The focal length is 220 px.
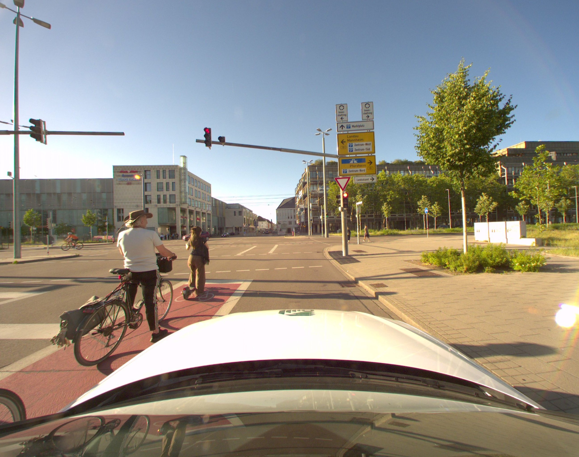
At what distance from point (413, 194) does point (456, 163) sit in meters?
58.1

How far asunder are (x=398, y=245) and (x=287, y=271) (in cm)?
1057

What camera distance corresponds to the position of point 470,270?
6.14 m

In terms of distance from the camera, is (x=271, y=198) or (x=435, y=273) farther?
(x=271, y=198)

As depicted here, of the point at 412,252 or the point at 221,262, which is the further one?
the point at 412,252

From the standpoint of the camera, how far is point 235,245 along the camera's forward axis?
69.5 ft

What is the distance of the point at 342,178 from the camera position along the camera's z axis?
36.9ft

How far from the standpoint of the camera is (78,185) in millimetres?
59875

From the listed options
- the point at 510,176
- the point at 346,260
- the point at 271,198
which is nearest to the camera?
the point at 346,260

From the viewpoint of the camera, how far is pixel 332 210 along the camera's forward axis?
67627mm

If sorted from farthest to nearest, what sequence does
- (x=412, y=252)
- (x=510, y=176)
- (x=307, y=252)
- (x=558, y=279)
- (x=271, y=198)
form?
(x=510, y=176)
(x=271, y=198)
(x=307, y=252)
(x=412, y=252)
(x=558, y=279)

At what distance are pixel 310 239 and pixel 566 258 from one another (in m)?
20.9

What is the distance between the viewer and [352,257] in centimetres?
1053

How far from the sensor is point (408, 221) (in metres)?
70.5

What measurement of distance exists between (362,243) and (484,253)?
12.8 metres

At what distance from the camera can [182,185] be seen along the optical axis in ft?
204

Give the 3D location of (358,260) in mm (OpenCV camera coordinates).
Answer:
(2810, 1415, 9413)

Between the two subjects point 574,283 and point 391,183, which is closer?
point 574,283

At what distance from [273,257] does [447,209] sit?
6548 cm

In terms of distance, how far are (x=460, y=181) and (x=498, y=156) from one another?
1178 millimetres

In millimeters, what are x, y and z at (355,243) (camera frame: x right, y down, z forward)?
(5382, 1414, 18902)

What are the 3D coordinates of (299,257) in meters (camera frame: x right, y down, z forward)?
(0.29, 1.54, 11.11)

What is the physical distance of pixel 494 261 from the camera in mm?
6338
